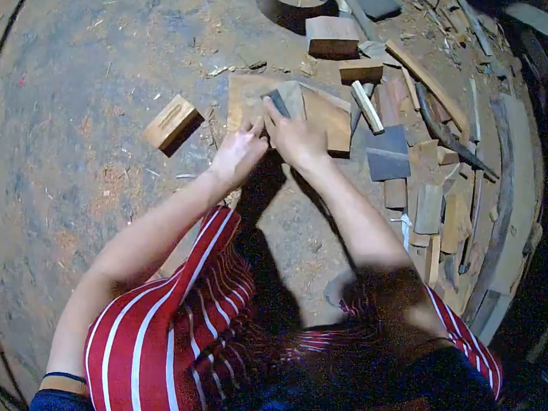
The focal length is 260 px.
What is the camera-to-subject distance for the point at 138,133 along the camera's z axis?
0.49m

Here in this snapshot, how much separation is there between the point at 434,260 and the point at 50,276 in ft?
3.50

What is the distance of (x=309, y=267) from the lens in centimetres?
57.1

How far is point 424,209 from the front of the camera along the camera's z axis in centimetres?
58.2

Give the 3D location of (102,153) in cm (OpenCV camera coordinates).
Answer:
(-39.1, -11.7, 47.8)

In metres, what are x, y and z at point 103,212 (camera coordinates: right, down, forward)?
(-0.395, 0.019, 0.496)

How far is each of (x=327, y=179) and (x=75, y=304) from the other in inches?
13.63

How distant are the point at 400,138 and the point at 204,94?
447 mm

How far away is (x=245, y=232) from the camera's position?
524mm

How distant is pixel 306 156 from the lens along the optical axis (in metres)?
0.36

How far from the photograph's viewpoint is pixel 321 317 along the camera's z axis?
1.897ft

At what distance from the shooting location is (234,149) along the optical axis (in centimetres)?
36.6

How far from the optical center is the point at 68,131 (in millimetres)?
454

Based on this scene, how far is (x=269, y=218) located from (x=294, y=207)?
60mm

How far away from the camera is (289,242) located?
1.826ft

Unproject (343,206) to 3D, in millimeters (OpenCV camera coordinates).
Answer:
(91, 2, 326)

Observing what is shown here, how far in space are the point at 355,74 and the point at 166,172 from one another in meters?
0.48

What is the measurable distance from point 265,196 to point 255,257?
133mm
